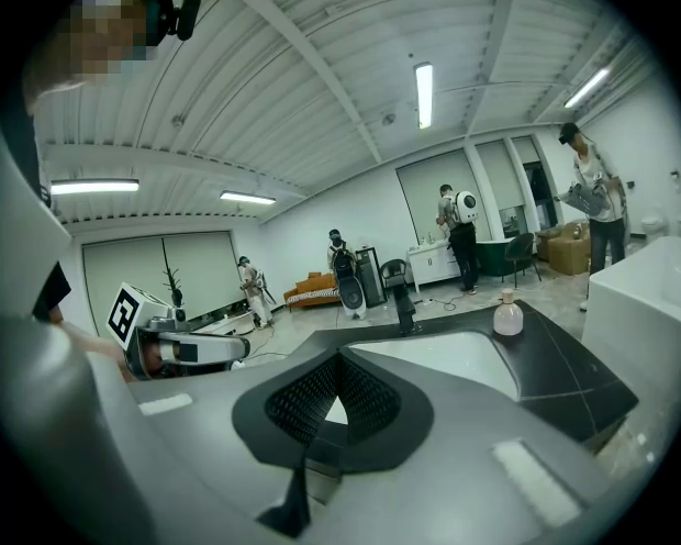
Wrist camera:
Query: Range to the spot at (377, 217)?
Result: Depth: 135.3in.
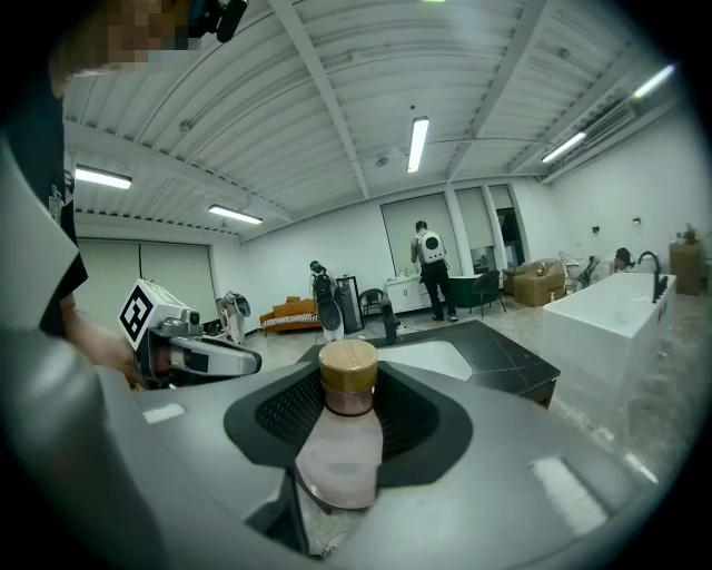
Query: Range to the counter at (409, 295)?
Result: Depth: 124.7in.
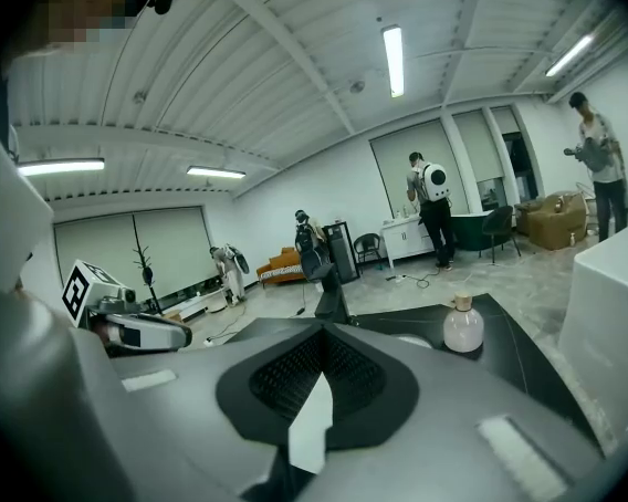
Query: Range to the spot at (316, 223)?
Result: Depth: 96.5in.
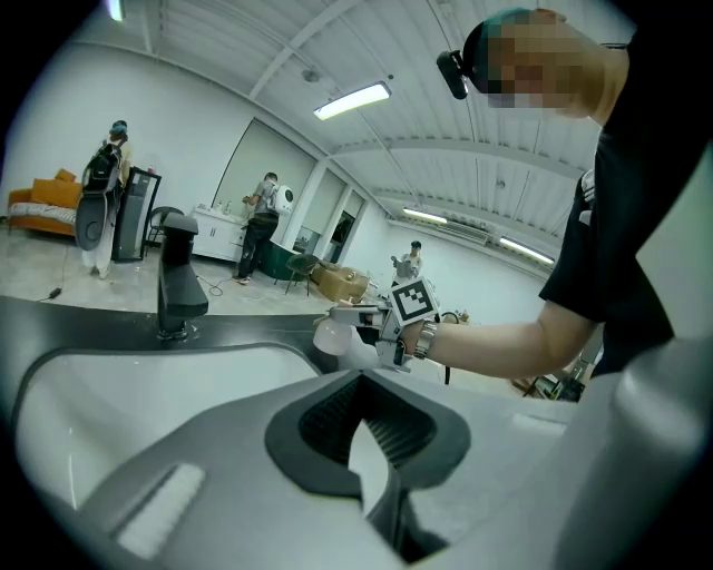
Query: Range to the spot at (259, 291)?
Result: Depth: 84.3in.
